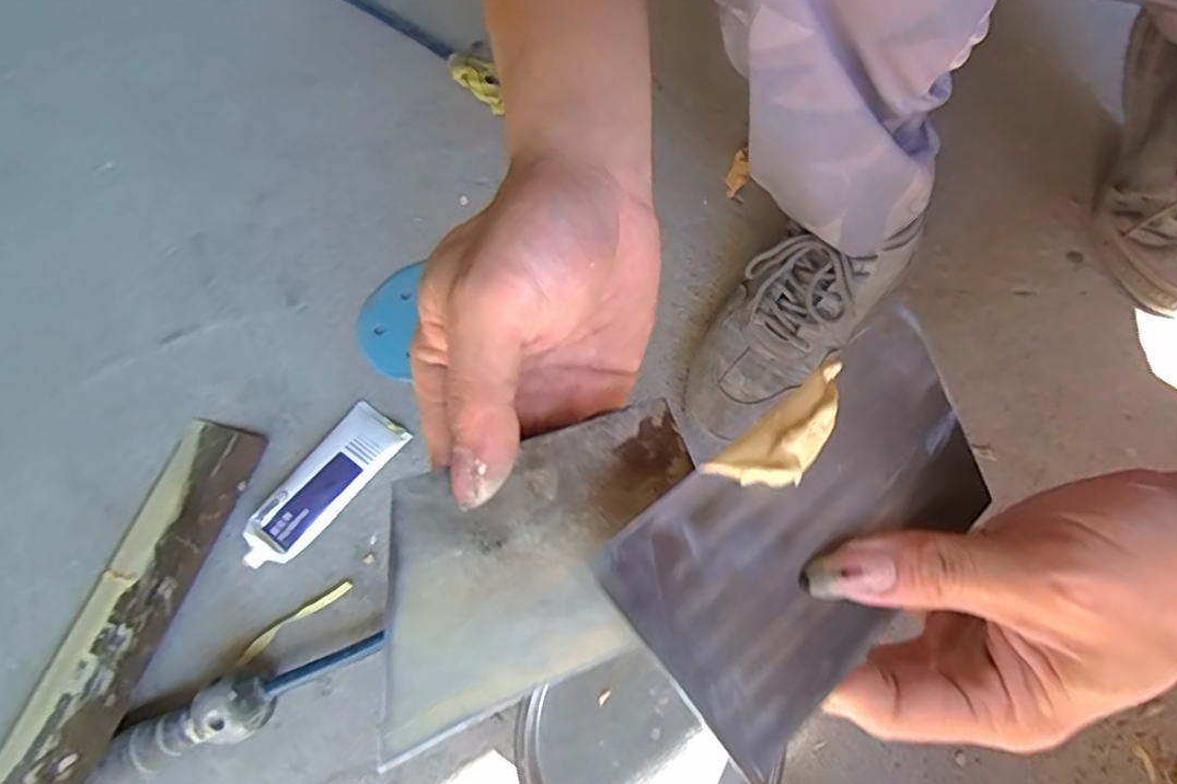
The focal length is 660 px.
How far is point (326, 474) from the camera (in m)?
0.498
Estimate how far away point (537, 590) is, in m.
0.205
